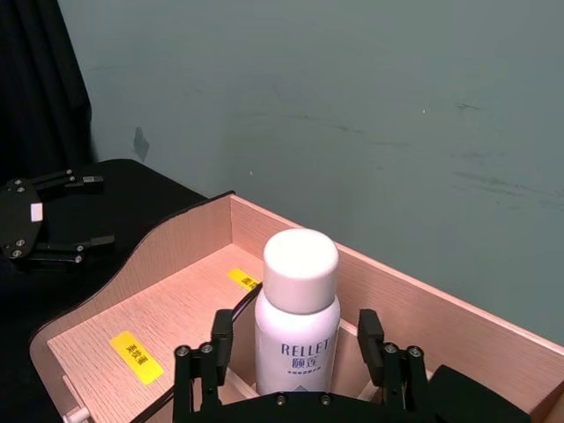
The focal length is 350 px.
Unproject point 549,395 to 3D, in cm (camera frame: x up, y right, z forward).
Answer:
(-9.9, 14.6, 18.6)

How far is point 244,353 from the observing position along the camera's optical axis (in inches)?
8.94

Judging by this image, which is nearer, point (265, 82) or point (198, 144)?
point (265, 82)

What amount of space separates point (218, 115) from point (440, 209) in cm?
34.6

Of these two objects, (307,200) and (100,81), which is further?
(100,81)

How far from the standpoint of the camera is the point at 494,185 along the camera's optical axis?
30.8 cm

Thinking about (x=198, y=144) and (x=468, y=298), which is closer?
(x=468, y=298)

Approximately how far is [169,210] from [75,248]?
11.92 inches

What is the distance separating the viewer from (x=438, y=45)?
0.30 m

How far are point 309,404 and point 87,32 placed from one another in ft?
2.79

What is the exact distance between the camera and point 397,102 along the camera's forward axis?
1.116ft

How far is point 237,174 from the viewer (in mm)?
551

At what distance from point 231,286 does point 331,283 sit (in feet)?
0.51

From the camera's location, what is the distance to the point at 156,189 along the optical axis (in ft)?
2.13

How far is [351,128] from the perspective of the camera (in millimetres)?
385

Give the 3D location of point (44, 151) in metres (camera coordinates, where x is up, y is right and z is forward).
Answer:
(0.143, -0.554, 0.810)

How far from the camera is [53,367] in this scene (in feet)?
0.82

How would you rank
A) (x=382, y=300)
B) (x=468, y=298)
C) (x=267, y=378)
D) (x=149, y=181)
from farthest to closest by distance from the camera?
(x=149, y=181), (x=468, y=298), (x=382, y=300), (x=267, y=378)

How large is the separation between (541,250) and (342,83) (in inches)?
9.76

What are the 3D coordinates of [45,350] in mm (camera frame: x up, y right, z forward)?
(-97, -164, 241)

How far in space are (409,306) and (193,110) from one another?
467mm

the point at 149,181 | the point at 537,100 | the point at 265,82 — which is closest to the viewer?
the point at 537,100

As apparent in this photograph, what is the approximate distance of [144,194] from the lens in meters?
0.63
